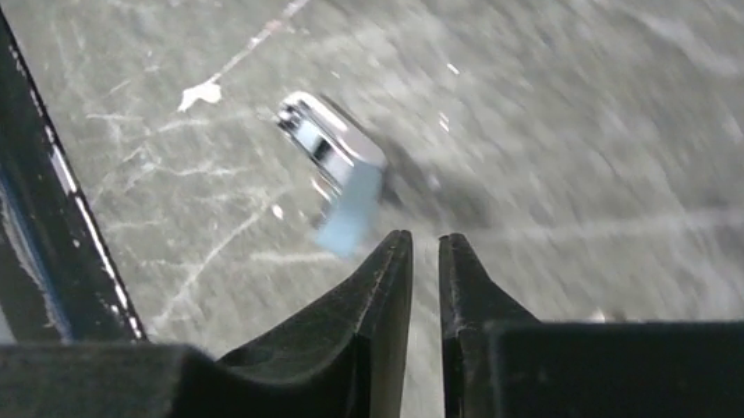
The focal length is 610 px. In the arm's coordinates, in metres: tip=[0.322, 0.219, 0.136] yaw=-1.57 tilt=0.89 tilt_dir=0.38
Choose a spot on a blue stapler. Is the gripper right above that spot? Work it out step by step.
Blue stapler: pixel (316, 124)
Going straight down, the gripper lands at: (560, 198)
Gap right in the image ≈ -0.116 m
Gap up in the image ≈ 0.033 m
Image right, in the arm's axes = (cos(yaw), sin(yaw)) = (cos(-1.57), sin(-1.57)) = (0.001, -1.000)
Image up, in the arm's axes = (-sin(yaw), cos(yaw)) = (1.000, 0.001)
Move = gap right × image right + gap up × image up = -0.116 × (0.001, -1.000) + 0.033 × (1.000, 0.001) = (0.033, 0.116) m
New position = tip + move = (0.322, 0.219) + (0.033, 0.116) = (0.355, 0.335) m
Distance to move = √(0.033² + 0.116²) = 0.121 m
Lined up (within 0.02 m)? 0.121 ≥ 0.02, so no
